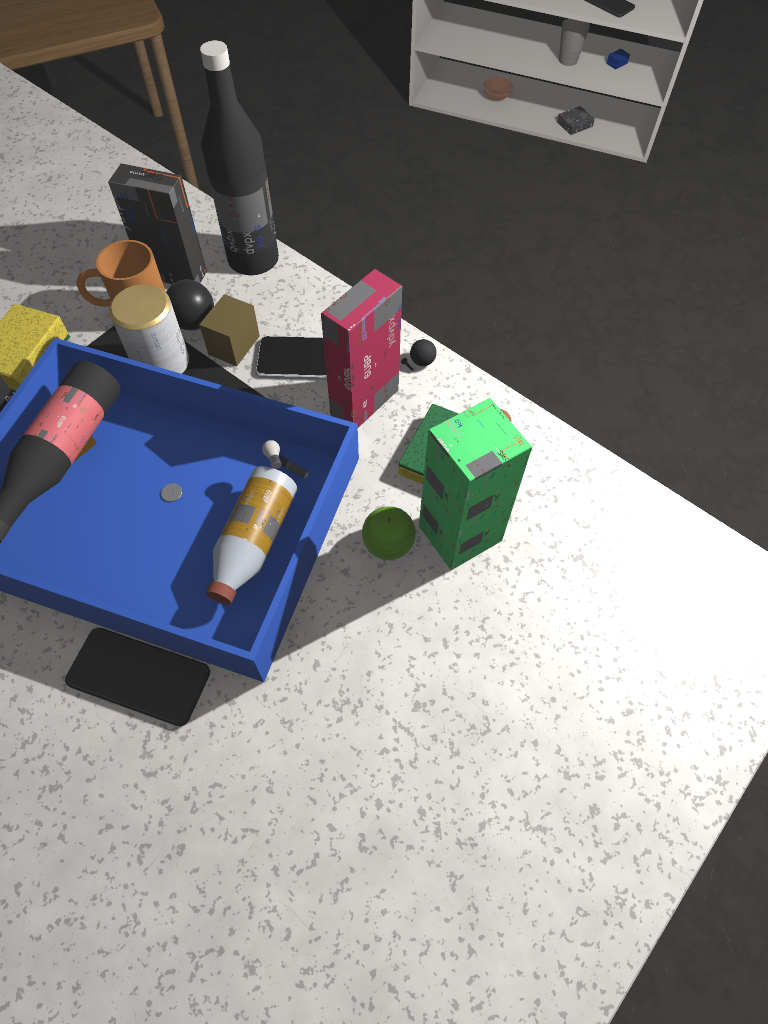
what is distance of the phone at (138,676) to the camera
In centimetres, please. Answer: Its depth is about 79.1 centimeters.
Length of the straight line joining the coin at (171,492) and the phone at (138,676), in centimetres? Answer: Estimated: 22.7 centimeters.
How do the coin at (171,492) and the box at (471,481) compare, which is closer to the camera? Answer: The nearer one is the box.
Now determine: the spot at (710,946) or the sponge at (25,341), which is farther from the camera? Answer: The spot at (710,946) is further.
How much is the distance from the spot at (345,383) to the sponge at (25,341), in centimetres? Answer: About 43.7 centimeters apart.
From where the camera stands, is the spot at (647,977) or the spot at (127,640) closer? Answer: The spot at (127,640), I think.
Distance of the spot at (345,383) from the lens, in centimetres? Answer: I'd estimate 87.7 centimeters.
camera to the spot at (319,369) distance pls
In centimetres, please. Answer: Approximately 99.2 centimeters.
